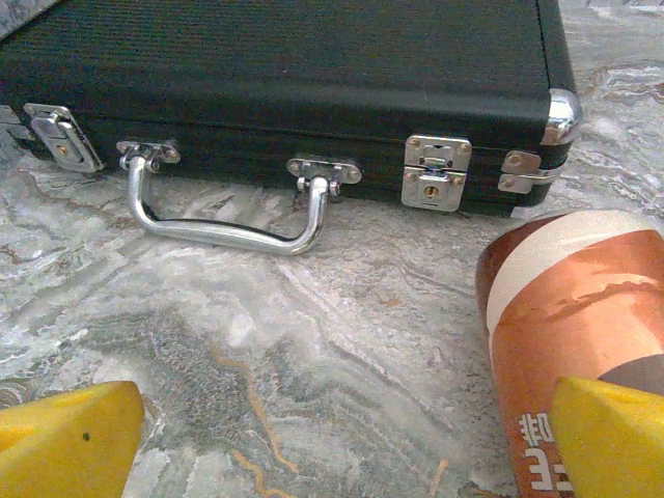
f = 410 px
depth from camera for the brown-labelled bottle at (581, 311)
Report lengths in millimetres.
About 103mm
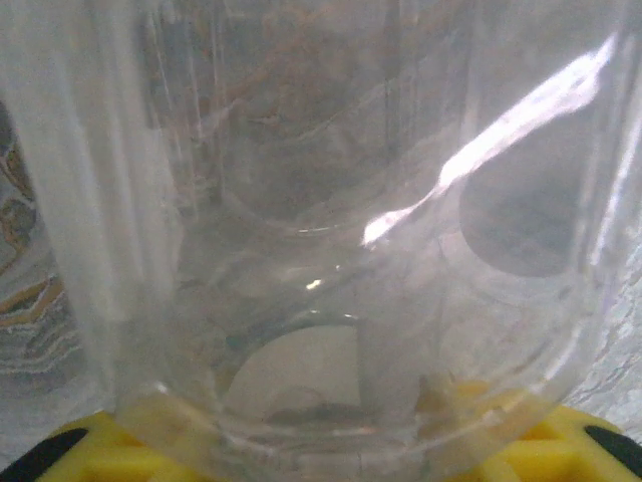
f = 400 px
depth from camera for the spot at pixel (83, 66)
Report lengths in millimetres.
About 76mm
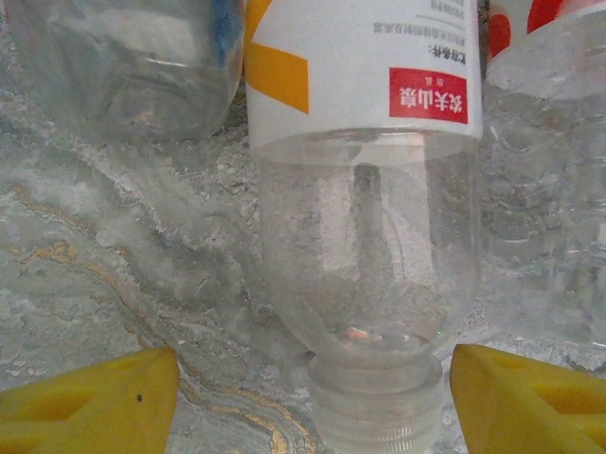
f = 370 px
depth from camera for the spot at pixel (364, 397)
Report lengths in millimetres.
About 100mm
